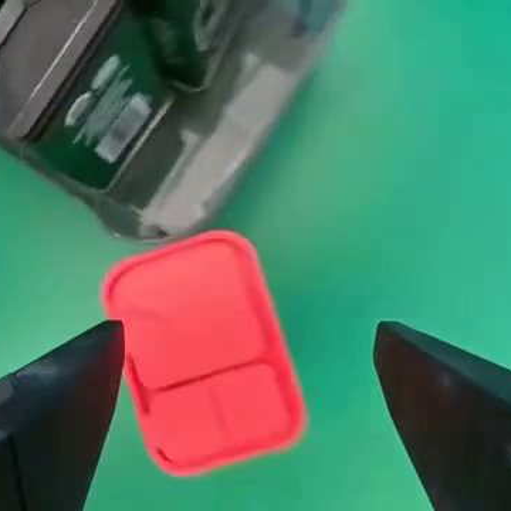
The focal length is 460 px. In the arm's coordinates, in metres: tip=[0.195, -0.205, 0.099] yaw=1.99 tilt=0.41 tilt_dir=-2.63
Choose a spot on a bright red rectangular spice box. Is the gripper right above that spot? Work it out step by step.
Bright red rectangular spice box: at (203, 352)
Spot straight below the gripper: (231, 329)
Error right in the image ≈ -0.008 m
Error up in the image ≈ -0.006 m
Image right, in the arm's axes = (cos(yaw), sin(yaw)) = (cos(1.99), sin(1.99)) = (-0.407, 0.913)
Image up, in the arm's axes = (-sin(yaw), cos(yaw)) = (-0.913, -0.407)
Move = error right × image right + error up × image up = -0.008 × (-0.407, 0.913) + (-0.006) × (-0.913, -0.407) = (0.009, -0.005) m
New position = tip + move = (0.195, -0.205) + (0.009, -0.005) = (0.204, -0.210) m
Distance to move = √(0.009² + (-0.005)²) = 0.010 m
Lined up (within 0.02 m)? 0.010 < 0.02, so yes
